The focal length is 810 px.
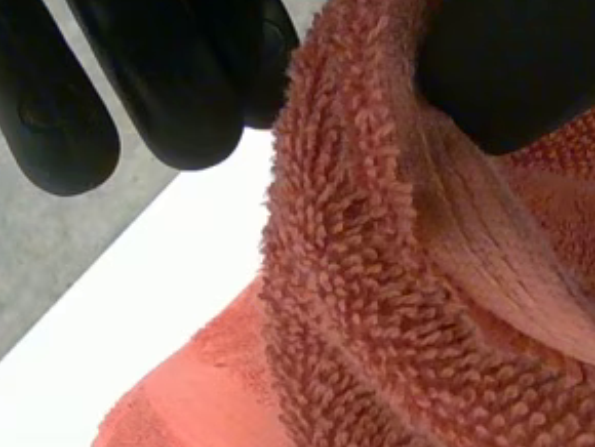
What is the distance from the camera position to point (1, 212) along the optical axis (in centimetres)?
61.7

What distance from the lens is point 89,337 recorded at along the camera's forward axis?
523 millimetres

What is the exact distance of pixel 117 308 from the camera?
1.718 feet

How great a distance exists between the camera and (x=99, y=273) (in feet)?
2.019

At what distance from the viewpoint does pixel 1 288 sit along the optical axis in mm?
626

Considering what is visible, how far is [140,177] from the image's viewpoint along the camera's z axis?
65.5 cm

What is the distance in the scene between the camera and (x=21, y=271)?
2.068 feet

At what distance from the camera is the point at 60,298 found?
2.118 feet
